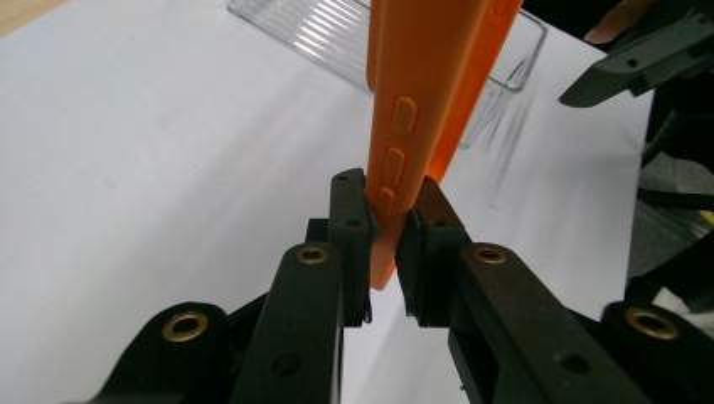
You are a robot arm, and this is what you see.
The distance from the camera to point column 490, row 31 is 98 millimetres.
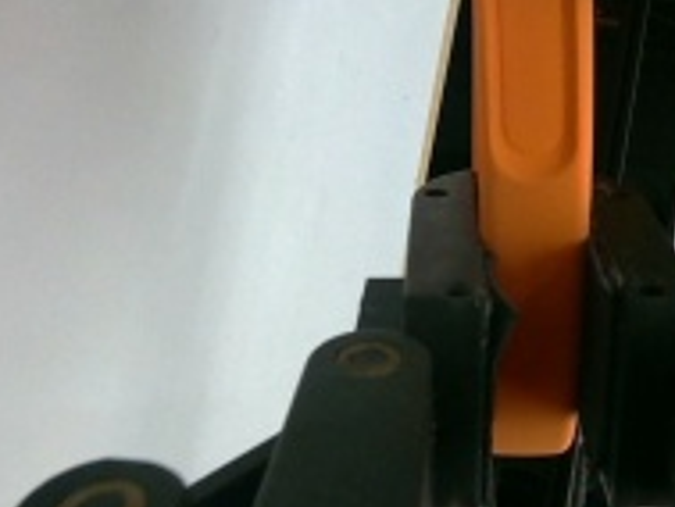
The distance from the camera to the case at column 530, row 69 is 79 millimetres.
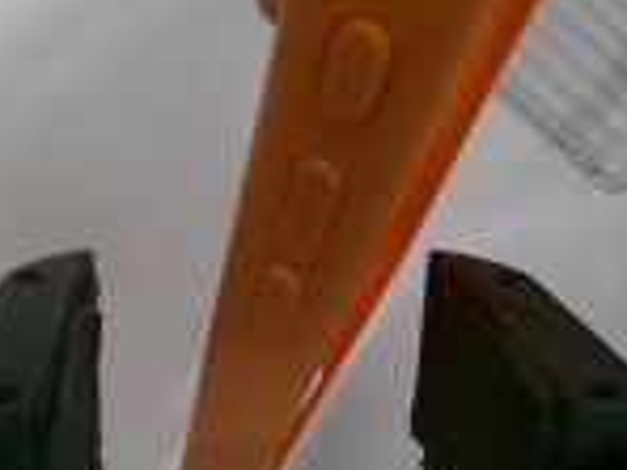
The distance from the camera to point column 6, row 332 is 87 millimetres.
